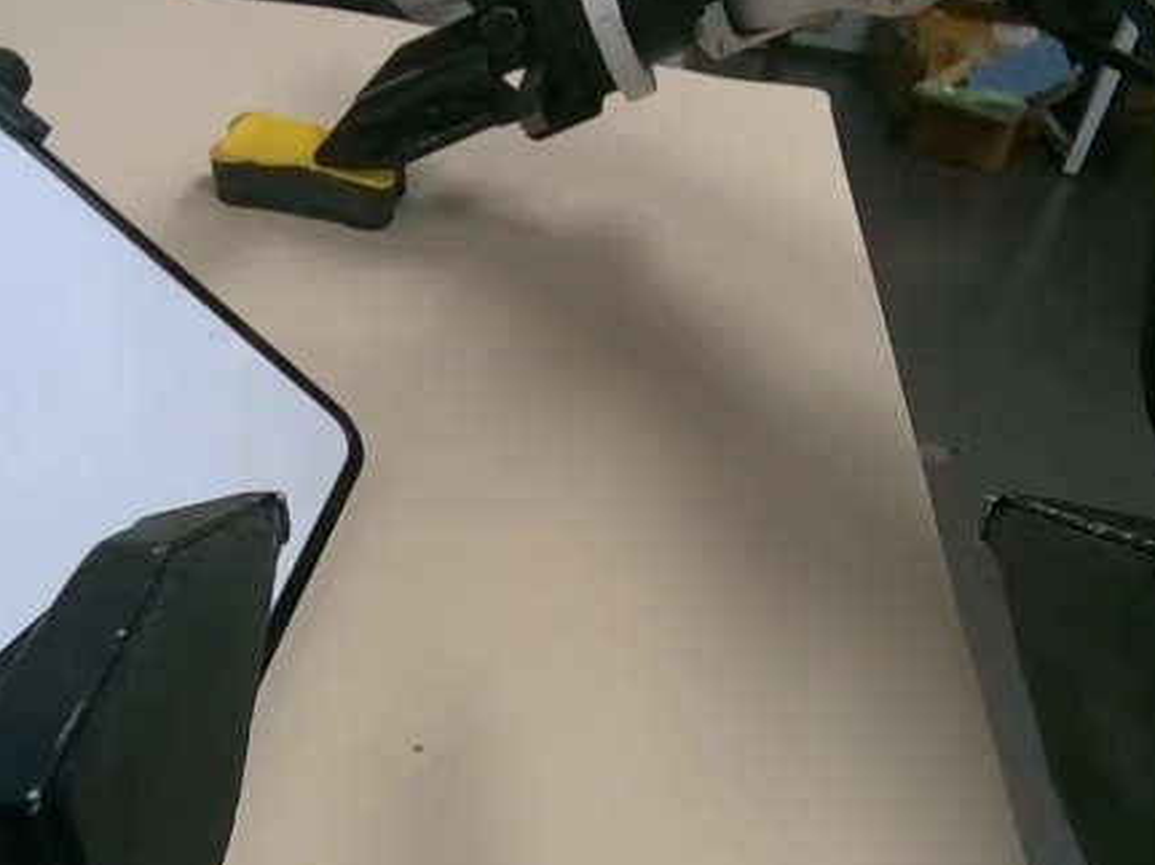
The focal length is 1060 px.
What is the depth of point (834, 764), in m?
0.236
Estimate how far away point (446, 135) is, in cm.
38.1
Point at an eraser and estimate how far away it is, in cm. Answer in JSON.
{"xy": [306, 167], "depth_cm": 39.8}
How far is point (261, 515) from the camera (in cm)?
9.7
